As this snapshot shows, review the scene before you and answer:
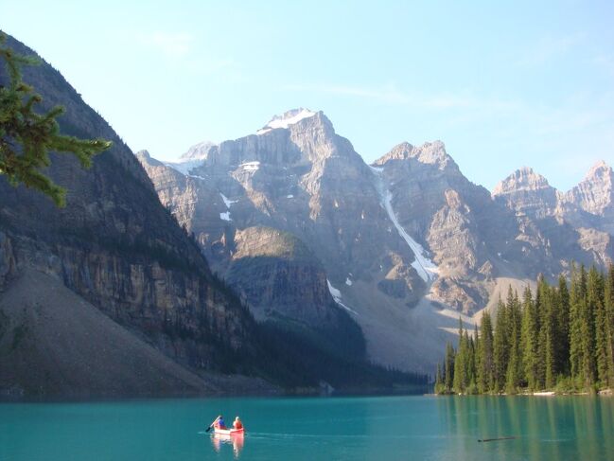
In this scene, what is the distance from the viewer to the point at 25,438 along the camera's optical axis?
2400 inches

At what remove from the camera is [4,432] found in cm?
6629

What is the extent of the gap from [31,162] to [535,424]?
61.1 metres

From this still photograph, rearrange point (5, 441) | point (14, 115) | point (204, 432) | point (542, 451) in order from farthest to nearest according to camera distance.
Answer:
point (204, 432)
point (5, 441)
point (542, 451)
point (14, 115)

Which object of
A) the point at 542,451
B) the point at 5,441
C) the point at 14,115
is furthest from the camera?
the point at 5,441

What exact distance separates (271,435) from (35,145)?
6027 cm

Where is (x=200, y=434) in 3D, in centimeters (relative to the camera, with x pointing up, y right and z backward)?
(-2014, -1059, -7224)

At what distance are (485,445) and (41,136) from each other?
156 ft

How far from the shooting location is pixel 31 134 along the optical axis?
12395 mm

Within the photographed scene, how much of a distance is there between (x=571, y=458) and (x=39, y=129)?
40.0m

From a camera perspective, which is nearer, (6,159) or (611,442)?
(6,159)

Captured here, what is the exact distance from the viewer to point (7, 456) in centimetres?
5033

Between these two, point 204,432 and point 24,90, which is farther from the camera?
point 204,432

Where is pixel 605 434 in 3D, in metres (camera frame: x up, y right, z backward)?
(-14.96, 21.91, -53.67)

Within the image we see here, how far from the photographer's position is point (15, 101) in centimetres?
1168

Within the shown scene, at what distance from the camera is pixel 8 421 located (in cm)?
7685

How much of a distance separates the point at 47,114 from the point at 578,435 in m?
51.5

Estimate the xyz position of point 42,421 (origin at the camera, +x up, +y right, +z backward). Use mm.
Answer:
(-20037, -27772, -76481)

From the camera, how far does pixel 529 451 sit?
4842cm

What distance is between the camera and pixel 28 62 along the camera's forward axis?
11669 mm

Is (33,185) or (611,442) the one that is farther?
(611,442)

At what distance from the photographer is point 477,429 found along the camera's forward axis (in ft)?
219

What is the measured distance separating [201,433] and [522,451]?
35382 millimetres
